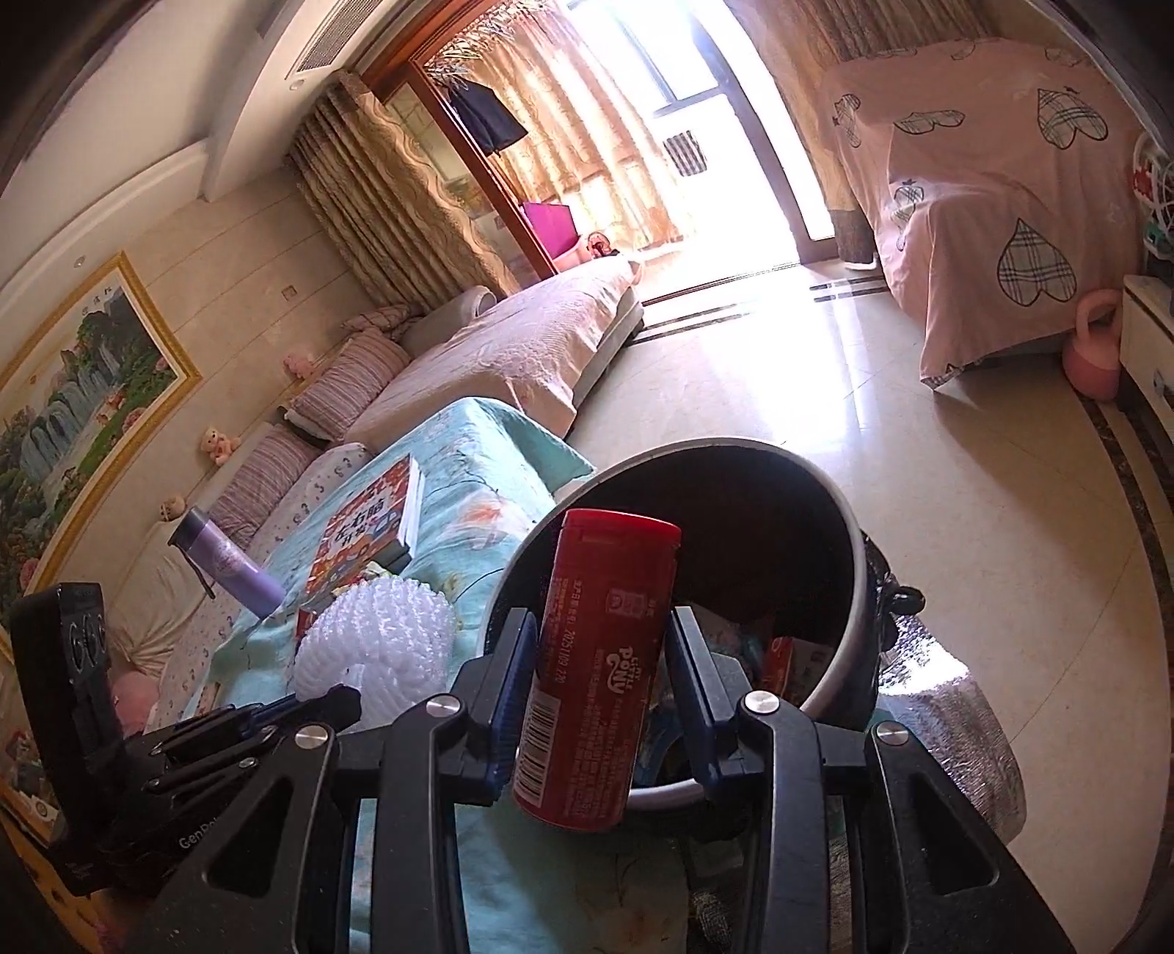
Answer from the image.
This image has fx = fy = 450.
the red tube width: 1.1 in.
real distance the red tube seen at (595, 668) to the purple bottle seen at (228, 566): 24.5 in.
